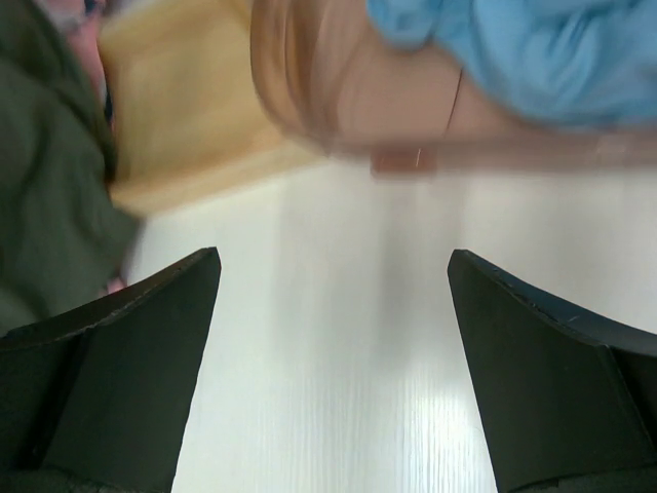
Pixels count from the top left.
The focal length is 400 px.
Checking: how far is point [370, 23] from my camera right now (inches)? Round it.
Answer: 15 in
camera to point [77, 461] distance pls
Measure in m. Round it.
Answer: 0.07 m
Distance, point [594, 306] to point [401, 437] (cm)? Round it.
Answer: 17 cm
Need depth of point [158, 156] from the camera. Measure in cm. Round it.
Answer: 46 cm
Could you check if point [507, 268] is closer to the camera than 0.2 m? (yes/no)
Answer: no
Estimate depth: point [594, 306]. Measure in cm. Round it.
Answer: 28 cm
